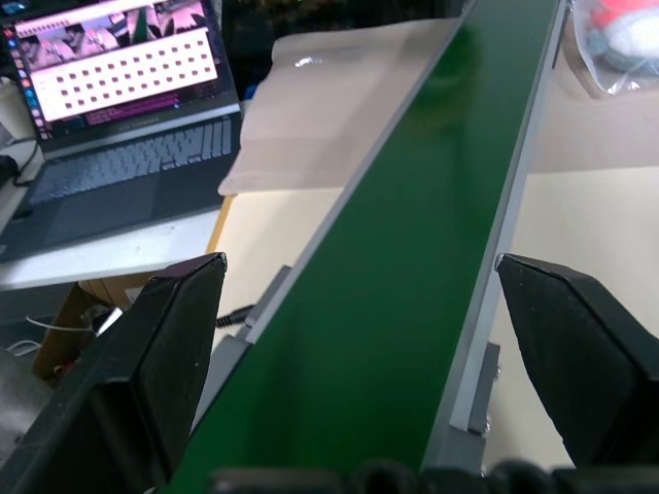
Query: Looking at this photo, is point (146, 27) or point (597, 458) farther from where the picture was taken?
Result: point (146, 27)
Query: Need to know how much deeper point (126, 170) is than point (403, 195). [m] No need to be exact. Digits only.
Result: 0.36
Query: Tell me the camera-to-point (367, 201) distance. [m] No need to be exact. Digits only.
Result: 0.21
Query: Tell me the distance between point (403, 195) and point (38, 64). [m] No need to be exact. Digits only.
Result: 0.67
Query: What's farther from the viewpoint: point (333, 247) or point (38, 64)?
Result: point (38, 64)
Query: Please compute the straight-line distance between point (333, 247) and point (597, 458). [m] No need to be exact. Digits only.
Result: 0.14
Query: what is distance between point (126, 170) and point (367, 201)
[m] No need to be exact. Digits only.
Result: 0.48
